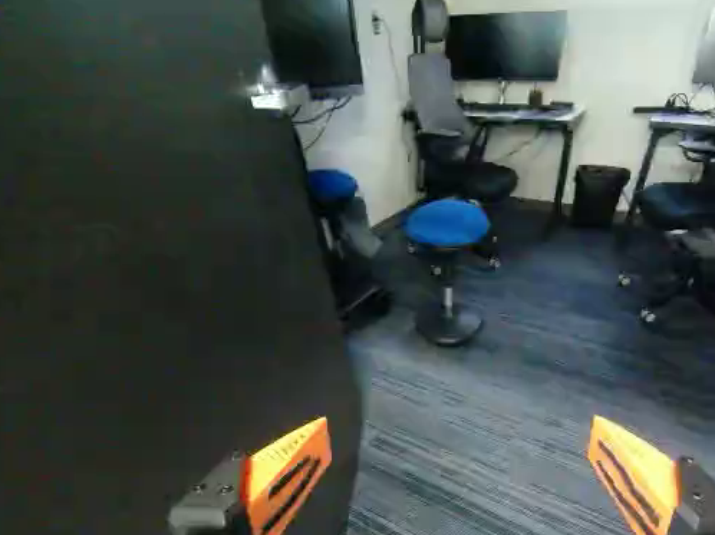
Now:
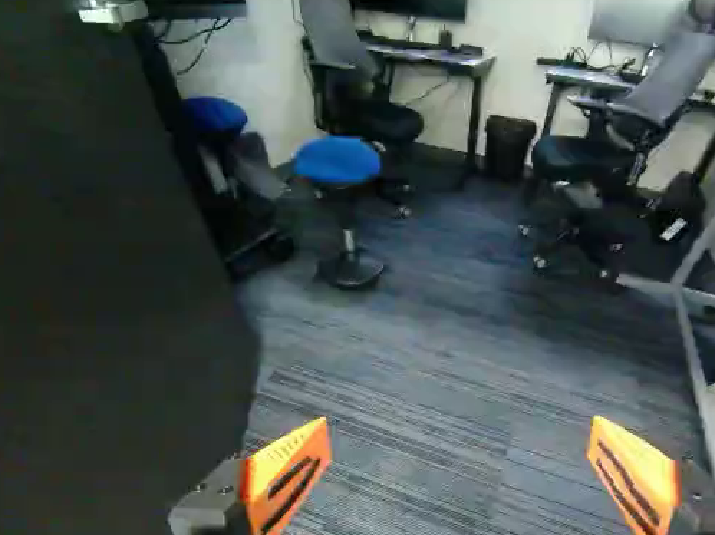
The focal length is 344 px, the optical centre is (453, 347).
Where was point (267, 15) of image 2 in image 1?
[374, 92]
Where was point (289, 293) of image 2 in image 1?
[388, 350]
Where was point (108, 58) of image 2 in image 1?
[271, 143]
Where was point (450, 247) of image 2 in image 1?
[545, 300]
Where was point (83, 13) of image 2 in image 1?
[256, 100]
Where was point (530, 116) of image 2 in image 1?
[623, 164]
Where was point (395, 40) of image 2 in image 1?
[487, 104]
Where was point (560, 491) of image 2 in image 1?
out of view
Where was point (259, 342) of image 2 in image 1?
[362, 402]
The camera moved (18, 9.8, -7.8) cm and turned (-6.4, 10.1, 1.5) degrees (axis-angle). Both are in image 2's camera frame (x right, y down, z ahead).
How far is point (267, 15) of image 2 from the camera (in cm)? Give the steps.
In image 1: (374, 92)
Lens distortion: too large to triangulate
Depth by eye: about 194.3 cm
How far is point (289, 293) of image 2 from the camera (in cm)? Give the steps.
In image 1: (388, 350)
Lens distortion: small
With the camera's turn undone = (388, 350) rotated by (6.4, -10.1, -1.5) degrees = (321, 313)
Shift in x = 321 - 289 = 32 px
Pixels from centre = 321 - 453 = -132 px
Depth = (focal length * move right - pixels from centre * move ahead) / shift = (344 * 18 - (-132) * (-7.8)) / 32 = (6192 - 1029.6) / 32 = 5162.4 / 32 = 161.3 cm
